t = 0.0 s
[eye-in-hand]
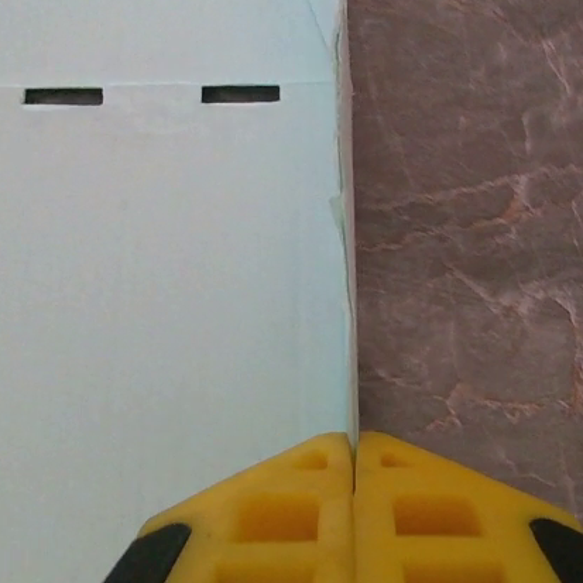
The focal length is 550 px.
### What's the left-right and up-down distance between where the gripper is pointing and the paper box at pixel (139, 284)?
Go 5.1 cm left and 0.9 cm up.

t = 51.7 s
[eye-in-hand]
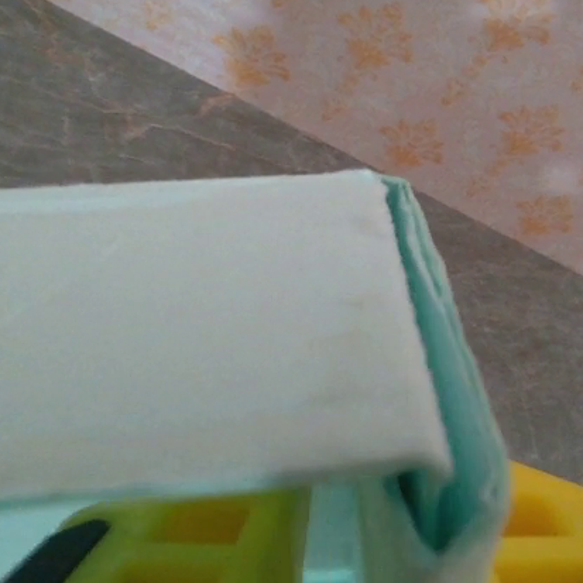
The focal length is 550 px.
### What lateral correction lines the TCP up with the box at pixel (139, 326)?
Best guess: 2.5 cm left.

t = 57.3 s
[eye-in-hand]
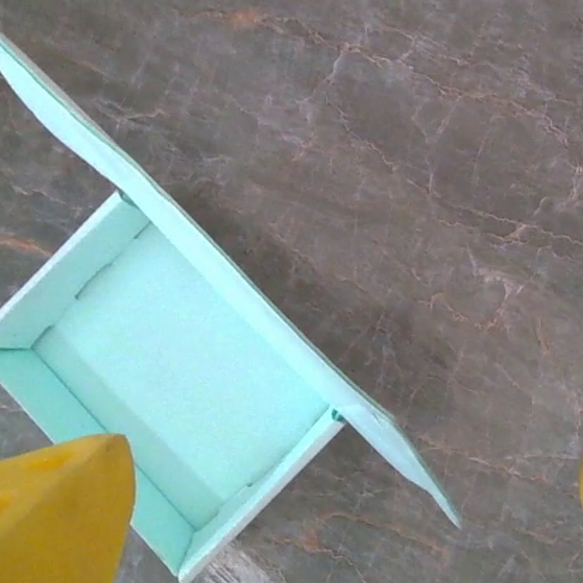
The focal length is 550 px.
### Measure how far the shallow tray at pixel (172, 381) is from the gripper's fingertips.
22.2 cm in a straight line.

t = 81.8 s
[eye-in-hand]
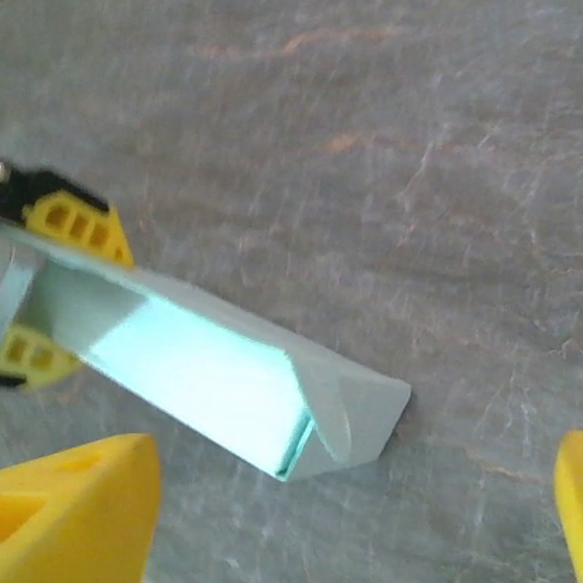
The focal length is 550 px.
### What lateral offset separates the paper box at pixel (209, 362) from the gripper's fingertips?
Around 5.5 cm left.

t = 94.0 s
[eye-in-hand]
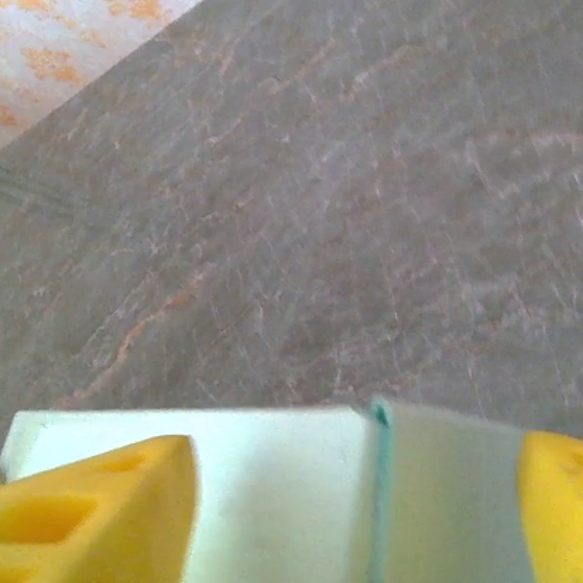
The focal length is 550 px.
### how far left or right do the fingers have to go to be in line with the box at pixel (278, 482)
Approximately 1.3 cm left.

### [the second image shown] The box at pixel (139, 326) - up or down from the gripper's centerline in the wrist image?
It has to go up to point at the box at pixel (139, 326).

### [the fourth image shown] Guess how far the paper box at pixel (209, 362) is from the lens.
About 20.9 cm from the camera.

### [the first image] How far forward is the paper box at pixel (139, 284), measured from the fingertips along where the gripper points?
4.4 cm.

